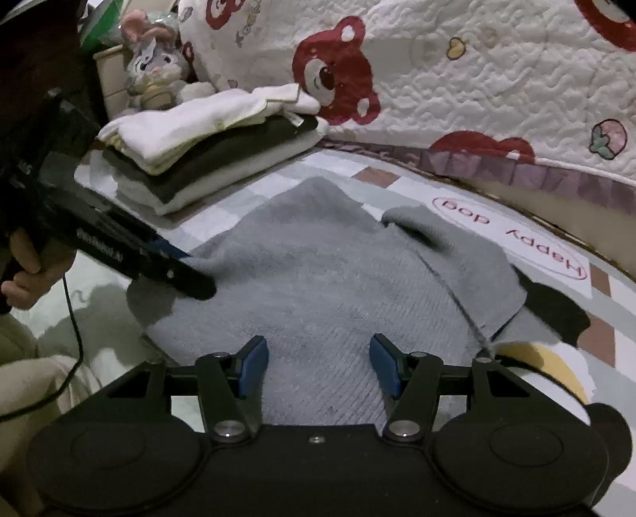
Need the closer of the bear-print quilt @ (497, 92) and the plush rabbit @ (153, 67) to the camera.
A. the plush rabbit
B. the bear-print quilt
B.

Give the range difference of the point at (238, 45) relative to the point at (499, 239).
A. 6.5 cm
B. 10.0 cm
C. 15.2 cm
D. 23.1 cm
D.

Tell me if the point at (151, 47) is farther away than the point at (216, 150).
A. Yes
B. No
A.

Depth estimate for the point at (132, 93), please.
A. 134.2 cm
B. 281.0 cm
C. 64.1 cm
C.

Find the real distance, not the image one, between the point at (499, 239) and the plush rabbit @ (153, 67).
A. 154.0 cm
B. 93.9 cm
B.

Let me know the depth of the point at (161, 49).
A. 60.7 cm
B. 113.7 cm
A.

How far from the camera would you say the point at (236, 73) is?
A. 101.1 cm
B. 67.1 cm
B.

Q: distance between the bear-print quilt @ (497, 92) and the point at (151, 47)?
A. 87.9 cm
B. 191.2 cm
A.

